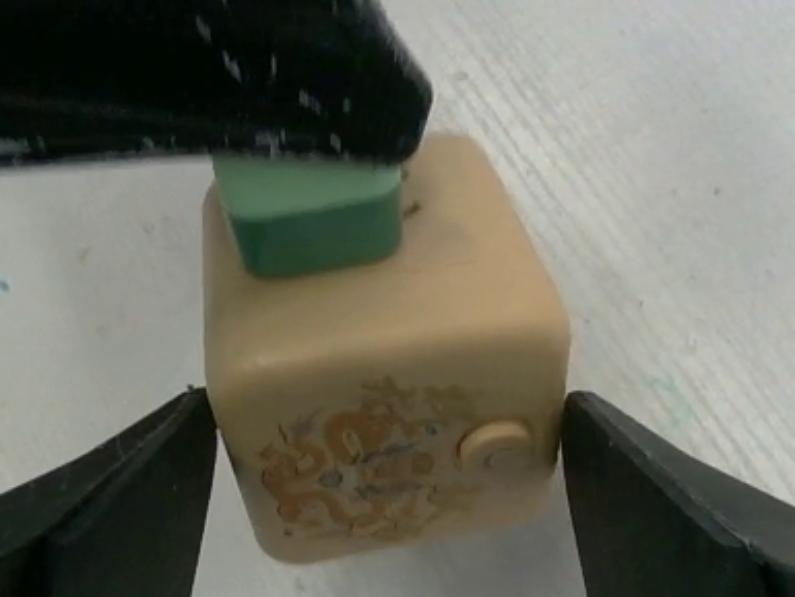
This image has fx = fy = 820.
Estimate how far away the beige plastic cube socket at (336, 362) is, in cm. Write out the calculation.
Real size ~ 5.5 cm
Edge pixels: (208, 394), (563, 306)
Apparent size = sqrt((563 - 208)**2 + (394 - 306)**2) = 366 px
Distance from the camera = focal length * real size / apparent size = 820 * 5.5 / 366 = 12.3 cm
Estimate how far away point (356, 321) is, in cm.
11.9
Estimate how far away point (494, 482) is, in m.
0.140
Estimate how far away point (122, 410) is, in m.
0.226
